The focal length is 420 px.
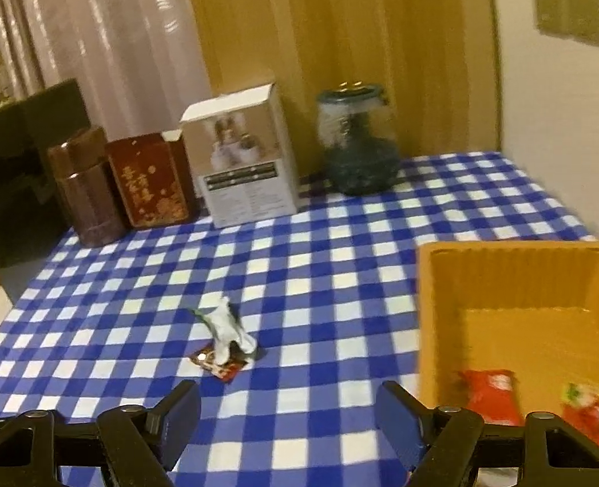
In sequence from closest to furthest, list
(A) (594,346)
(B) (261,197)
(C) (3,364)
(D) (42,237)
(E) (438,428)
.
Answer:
(E) (438,428) < (A) (594,346) < (C) (3,364) < (B) (261,197) < (D) (42,237)

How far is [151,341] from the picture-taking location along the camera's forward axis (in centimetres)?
45.5

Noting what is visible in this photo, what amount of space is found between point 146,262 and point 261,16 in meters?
0.431

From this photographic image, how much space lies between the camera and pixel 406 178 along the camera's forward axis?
0.692 meters

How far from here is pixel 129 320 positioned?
0.495m

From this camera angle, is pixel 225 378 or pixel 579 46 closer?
pixel 225 378

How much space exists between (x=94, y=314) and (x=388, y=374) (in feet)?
1.264

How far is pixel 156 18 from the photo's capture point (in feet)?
4.414

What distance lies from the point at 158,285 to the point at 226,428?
26.9cm

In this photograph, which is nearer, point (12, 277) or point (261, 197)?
point (261, 197)

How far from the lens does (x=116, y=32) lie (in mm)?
1353

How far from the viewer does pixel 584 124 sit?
1.489 ft

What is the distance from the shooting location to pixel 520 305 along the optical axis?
0.389m

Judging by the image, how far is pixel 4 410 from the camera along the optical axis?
0.378 meters

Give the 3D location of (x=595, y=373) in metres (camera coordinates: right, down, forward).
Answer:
(0.264, 0.107, 0.300)

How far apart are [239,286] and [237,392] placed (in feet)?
0.559

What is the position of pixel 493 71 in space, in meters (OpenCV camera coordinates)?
(0.346, -0.314, 0.670)
